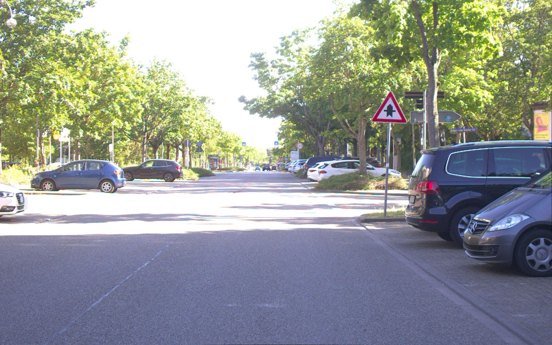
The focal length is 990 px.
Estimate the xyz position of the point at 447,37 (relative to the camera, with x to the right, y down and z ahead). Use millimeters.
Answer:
(4445, -3338, 25210)

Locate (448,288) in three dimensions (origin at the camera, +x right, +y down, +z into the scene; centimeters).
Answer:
(211, 144, 1194)

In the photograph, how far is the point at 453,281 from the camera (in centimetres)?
1231

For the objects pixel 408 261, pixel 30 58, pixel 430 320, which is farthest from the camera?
pixel 30 58

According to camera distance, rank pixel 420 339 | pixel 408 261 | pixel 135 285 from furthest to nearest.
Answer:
pixel 408 261 → pixel 135 285 → pixel 420 339

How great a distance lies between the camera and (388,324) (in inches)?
363

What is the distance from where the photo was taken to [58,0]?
139 feet

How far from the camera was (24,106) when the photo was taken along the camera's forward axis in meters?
48.9

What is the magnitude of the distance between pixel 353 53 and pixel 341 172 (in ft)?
27.7

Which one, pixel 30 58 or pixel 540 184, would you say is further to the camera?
pixel 30 58

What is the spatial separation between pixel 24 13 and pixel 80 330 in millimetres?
36540

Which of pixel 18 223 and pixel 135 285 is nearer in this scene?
pixel 135 285

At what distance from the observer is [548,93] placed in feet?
160

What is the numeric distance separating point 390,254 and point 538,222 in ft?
13.7

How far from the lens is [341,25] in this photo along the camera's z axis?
4496cm

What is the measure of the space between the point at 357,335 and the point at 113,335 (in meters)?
2.13

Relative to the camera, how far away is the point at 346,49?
145 ft

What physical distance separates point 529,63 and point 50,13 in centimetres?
2328

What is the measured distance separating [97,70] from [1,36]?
593 inches

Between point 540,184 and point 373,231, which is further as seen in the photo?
point 373,231

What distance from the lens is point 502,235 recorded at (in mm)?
12506

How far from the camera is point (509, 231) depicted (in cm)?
1246

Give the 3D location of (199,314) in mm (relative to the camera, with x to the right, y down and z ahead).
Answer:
(-723, 1409, 9599)
